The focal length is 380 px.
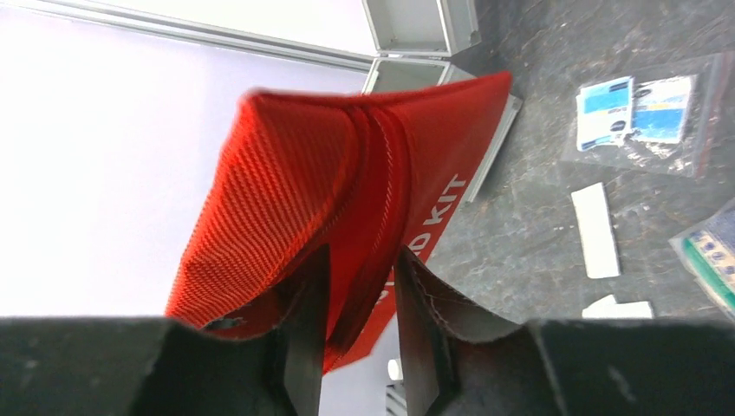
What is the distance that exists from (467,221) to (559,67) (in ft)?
0.782

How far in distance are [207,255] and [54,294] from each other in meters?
0.710

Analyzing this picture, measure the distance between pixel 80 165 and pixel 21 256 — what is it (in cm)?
17.7

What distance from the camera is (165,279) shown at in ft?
2.239

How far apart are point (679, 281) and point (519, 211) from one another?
0.604ft

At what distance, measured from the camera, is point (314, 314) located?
9.0cm

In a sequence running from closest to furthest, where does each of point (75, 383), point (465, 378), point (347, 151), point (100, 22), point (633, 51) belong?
point (75, 383)
point (465, 378)
point (347, 151)
point (633, 51)
point (100, 22)

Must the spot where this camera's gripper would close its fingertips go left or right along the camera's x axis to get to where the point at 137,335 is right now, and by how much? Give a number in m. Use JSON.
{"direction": "left", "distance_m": 0.019}

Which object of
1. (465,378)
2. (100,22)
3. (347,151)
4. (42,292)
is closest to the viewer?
(465,378)

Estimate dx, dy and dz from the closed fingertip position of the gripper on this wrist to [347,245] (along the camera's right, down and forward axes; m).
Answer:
(-0.005, -0.004, -0.014)

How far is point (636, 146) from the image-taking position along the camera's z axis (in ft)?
1.055

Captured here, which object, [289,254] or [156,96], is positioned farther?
[156,96]

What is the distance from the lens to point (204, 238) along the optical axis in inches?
4.66

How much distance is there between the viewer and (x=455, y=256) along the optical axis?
1.919 ft

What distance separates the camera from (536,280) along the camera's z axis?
1.401ft

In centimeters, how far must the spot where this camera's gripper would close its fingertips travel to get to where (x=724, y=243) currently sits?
26.9

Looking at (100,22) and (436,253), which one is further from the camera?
(100,22)

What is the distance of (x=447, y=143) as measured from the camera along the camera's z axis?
0.459 ft

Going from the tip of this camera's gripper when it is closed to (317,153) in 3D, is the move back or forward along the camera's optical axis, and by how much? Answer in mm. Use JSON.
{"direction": "back", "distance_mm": 40}

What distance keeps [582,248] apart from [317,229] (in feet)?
1.134

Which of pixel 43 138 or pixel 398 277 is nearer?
pixel 398 277

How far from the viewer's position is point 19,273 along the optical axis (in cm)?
61.7

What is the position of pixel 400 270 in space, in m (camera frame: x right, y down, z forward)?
(0.011, 0.020, 0.119)

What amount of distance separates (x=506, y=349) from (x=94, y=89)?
2.807 feet

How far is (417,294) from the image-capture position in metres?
0.095

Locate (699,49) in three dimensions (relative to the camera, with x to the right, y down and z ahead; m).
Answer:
(0.257, -0.123, 0.286)

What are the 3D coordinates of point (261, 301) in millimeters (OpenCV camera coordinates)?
(-25, 22, 88)
